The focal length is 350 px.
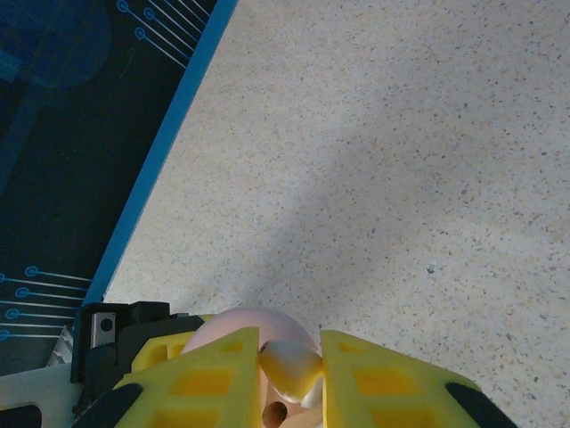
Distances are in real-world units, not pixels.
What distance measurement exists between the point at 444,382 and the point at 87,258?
675 mm

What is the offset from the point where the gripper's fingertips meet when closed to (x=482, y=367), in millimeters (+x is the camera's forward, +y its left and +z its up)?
(160, -142, -76)

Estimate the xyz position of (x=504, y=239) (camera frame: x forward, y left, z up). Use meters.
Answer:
(0.269, -0.170, -0.017)

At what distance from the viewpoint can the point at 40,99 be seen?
50.6cm

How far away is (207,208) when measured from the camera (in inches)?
19.12

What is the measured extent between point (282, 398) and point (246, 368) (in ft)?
0.11

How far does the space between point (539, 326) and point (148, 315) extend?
0.844 ft

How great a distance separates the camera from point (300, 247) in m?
0.38

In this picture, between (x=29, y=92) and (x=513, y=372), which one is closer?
(x=513, y=372)

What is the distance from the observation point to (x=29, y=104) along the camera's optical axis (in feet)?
1.64

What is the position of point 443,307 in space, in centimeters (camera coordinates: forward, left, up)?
(28.0, -12.7, -7.2)

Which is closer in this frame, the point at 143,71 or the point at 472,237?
the point at 472,237

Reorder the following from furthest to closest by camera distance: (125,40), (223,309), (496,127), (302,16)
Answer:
(125,40), (302,16), (223,309), (496,127)

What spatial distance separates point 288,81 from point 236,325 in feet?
1.37

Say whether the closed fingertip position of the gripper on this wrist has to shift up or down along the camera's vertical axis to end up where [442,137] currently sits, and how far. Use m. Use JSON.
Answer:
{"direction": "up", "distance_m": 0.109}

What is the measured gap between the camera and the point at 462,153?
30.7 centimetres

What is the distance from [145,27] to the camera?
0.58 m

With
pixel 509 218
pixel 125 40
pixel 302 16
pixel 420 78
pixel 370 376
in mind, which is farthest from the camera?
pixel 125 40

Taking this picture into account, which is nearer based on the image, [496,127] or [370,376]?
[370,376]

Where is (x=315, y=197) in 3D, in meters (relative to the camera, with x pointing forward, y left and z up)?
(0.384, -0.032, 0.022)

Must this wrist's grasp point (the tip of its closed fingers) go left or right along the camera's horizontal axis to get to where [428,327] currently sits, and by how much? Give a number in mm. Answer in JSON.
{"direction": "right", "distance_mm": 114}

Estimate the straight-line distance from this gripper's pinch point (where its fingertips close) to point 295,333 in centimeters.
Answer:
1.6

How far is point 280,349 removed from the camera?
87 mm

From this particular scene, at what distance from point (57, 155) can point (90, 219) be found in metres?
0.12

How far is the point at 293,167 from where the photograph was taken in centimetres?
41.6

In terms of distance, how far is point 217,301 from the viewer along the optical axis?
0.42 meters

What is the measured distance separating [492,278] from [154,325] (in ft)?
0.81
